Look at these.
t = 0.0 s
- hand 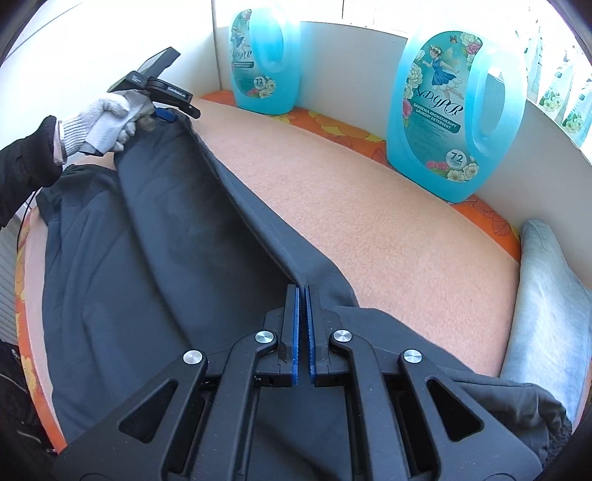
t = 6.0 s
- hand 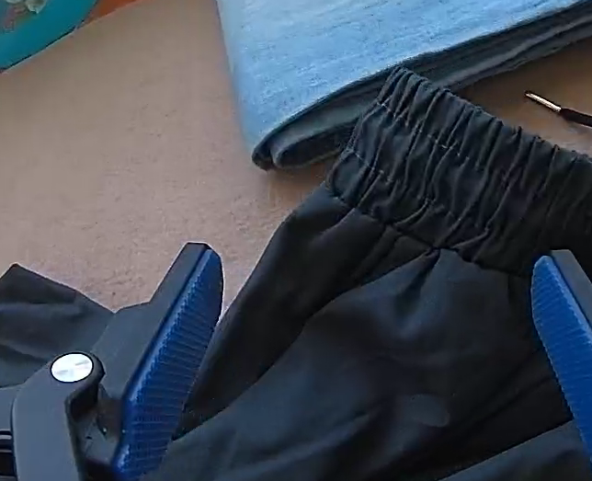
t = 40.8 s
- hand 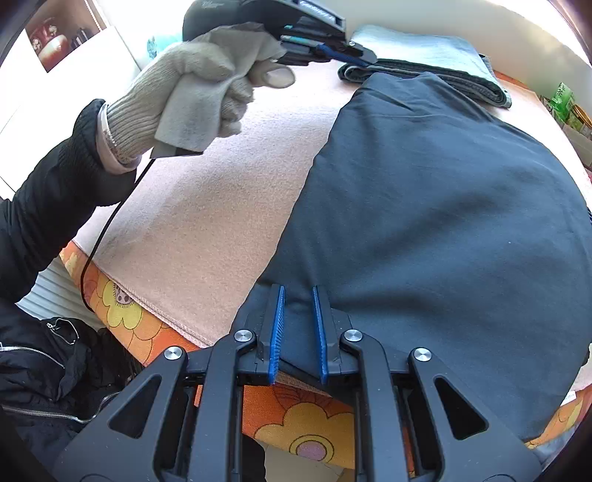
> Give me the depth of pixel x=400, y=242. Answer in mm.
approximately 110 mm
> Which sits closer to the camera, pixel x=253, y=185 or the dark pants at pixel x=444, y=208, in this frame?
the dark pants at pixel x=444, y=208
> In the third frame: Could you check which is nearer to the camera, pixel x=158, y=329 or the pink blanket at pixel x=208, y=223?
pixel x=158, y=329
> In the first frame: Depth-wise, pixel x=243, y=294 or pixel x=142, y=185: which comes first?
pixel x=243, y=294
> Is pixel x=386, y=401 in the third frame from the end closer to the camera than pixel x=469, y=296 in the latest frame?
yes
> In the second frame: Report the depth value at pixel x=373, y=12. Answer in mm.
approximately 280 mm
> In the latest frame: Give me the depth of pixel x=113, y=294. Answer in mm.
approximately 173 mm
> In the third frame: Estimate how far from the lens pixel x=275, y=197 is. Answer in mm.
approximately 183 mm
